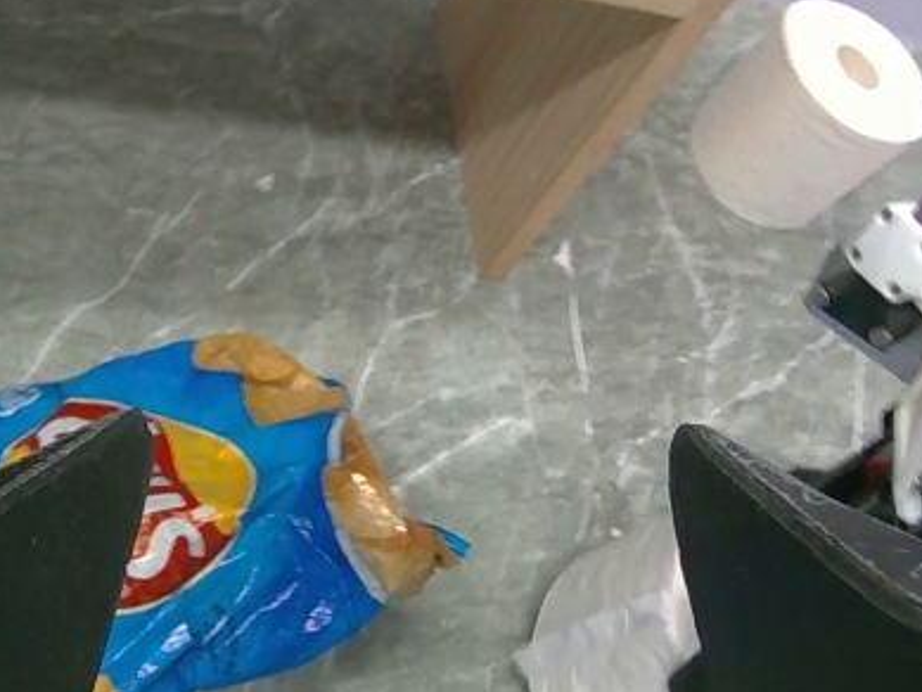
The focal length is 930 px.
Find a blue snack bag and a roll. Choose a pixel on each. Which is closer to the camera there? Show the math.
Blue snack bag: pixel (273, 543), depth: about 31.6 cm
Roll: pixel (821, 105), depth: about 53.5 cm
Depths: 31.6 < 53.5
Closer: blue snack bag
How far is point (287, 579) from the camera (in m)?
0.312
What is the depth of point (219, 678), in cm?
29.8
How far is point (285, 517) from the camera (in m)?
0.319
